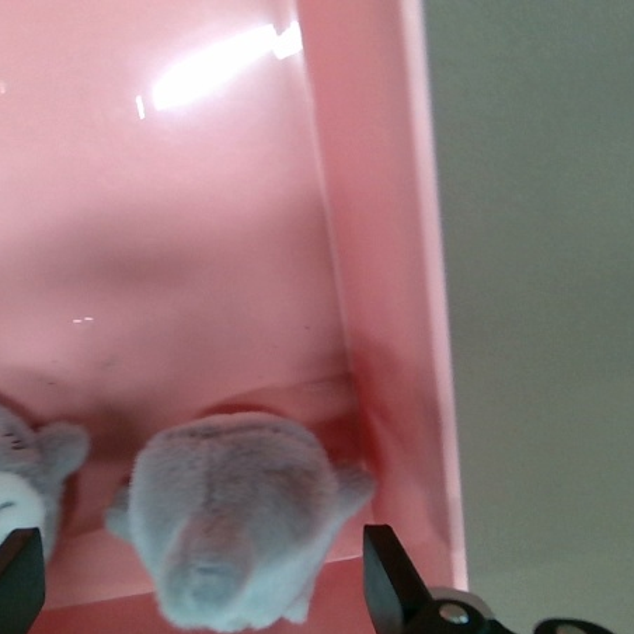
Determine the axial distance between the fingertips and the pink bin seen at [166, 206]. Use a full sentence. The axial distance from the jaws to the pink bin seen at [166, 206] is 6.6 centimetres.
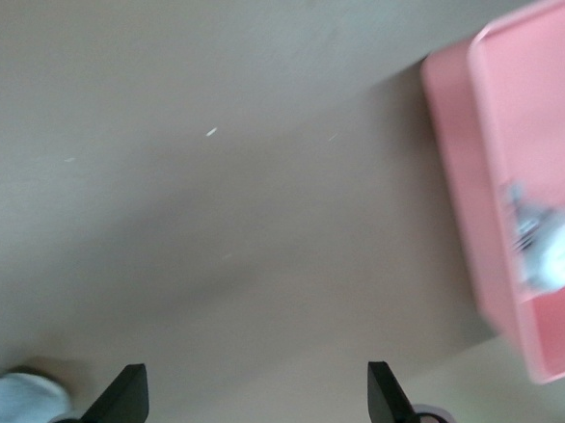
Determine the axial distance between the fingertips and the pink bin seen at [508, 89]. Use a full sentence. The axial distance from the jaws to the pink bin seen at [508, 89] is 20.7 centimetres.
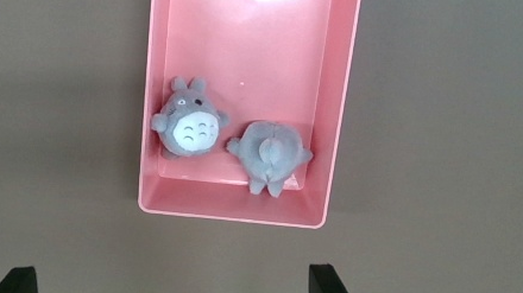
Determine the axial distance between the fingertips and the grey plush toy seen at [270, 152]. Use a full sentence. The axial distance from the jaws to the grey plush toy seen at [270, 152] is 41.1 centimetres.
